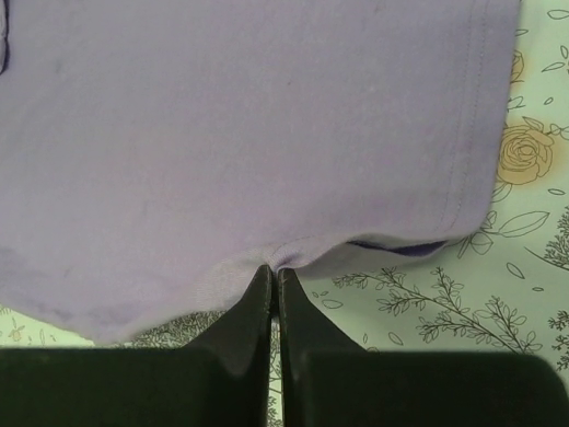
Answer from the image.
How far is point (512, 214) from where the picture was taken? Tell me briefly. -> 18.8 centimeters or so.
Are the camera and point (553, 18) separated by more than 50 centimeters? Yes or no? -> No
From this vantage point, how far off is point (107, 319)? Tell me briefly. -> It's 29.9 centimeters away.
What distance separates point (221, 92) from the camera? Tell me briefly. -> It's roughly 26.4 centimeters from the lens.
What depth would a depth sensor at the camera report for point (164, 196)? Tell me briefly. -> Somewhere near 28.2 centimeters.
